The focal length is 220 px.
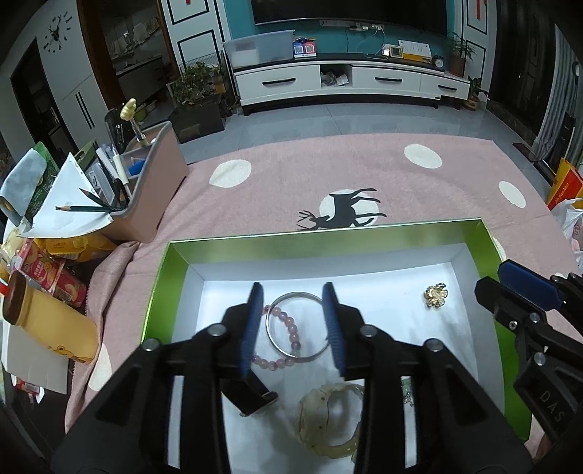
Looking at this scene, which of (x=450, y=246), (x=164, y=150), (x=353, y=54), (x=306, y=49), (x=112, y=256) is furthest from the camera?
(x=353, y=54)

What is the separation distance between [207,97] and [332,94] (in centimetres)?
95.4

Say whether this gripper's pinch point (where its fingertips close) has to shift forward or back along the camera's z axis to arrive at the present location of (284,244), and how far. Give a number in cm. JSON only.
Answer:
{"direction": "forward", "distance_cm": 3.8}

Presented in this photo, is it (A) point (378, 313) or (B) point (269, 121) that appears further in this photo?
(B) point (269, 121)

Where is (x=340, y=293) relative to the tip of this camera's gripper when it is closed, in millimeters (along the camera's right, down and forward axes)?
(46, 23, 69)

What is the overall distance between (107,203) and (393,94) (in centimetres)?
190.0

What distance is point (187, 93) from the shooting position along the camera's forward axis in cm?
135.2

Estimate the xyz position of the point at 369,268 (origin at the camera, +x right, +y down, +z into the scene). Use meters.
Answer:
(0.073, 0.035, 0.200)

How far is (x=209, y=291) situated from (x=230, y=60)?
1610 millimetres

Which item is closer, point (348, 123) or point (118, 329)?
point (118, 329)

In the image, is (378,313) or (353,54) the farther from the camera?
(353,54)

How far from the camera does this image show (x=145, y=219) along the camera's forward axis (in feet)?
0.848

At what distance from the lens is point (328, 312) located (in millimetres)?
97

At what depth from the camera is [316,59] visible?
122.7 cm

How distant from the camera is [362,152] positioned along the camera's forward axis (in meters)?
0.332

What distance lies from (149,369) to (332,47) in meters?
2.063

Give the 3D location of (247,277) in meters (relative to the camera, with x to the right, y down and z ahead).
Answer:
(-0.042, 0.045, 0.212)

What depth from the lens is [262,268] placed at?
0.196 m

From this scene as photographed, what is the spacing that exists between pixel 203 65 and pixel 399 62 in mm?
1501

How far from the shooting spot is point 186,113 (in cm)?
129.2

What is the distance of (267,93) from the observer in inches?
55.16

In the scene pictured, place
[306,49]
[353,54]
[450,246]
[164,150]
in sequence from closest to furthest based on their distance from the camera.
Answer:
[450,246] → [164,150] → [306,49] → [353,54]

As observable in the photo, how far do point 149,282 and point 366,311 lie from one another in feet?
0.809

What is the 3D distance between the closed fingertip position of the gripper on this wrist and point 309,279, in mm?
84

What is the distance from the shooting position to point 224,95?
1476 millimetres

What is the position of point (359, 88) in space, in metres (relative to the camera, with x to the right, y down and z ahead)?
(0.511, -1.074, 1.386)

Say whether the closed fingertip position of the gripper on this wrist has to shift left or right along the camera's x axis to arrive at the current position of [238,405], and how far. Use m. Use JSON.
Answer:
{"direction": "left", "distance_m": 0.036}
